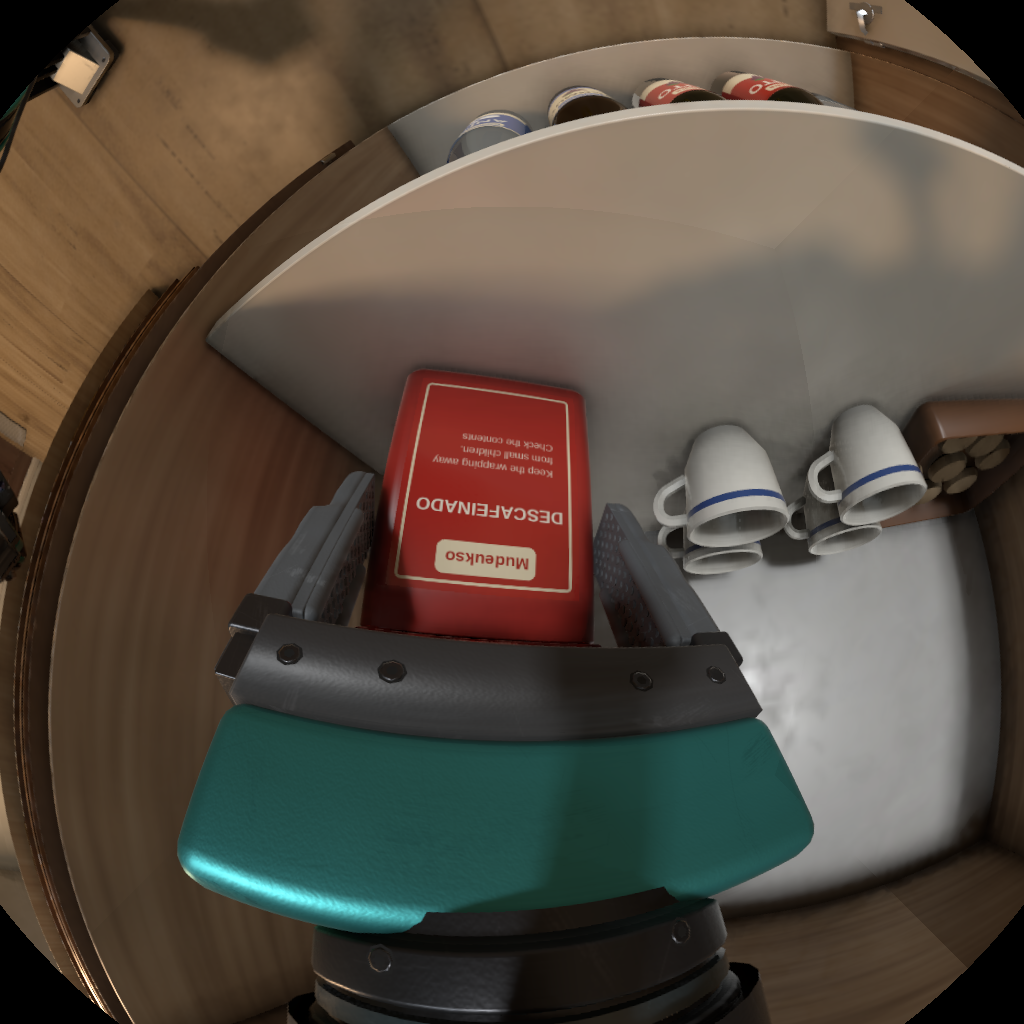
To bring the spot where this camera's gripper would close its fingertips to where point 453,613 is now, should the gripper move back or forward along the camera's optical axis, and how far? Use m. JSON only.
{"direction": "back", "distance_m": 0.020}

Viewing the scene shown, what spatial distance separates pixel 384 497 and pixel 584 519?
0.265 ft

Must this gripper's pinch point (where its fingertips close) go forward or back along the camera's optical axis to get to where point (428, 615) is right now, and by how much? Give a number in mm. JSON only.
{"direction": "back", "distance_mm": 22}

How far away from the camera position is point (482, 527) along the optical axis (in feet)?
0.48

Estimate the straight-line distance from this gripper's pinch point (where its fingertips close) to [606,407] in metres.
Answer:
0.09

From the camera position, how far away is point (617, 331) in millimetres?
149

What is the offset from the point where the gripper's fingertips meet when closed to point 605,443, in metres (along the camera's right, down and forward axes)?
(0.066, -0.044, 0.076)

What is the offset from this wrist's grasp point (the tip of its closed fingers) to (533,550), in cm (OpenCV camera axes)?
(1.7, 1.2, -0.6)

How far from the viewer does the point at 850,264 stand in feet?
0.29

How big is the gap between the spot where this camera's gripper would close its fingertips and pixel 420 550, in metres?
0.03

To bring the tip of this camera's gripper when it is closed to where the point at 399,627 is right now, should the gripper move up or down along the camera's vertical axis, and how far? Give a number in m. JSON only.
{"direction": "down", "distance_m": 0.038}

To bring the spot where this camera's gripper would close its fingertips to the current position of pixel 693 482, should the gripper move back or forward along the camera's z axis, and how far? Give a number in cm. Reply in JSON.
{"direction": "forward", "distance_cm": 4.6}

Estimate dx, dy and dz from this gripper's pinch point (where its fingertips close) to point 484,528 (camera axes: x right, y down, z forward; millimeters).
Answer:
(-1, 4, -6)

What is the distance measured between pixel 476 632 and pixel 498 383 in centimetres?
11.2

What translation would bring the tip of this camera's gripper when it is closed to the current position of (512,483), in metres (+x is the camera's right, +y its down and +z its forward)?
(0.009, -0.014, 0.004)

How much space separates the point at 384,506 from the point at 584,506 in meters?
0.08

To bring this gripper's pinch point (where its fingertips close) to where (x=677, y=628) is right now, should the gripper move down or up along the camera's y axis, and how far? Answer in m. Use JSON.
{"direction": "down", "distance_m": 0.028}

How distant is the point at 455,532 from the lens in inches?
5.70

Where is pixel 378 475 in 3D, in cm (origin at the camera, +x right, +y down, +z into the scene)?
(-9.9, -2.7, 27.6)

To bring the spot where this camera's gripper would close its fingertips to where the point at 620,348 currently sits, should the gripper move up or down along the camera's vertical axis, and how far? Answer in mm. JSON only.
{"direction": "up", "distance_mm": 75}
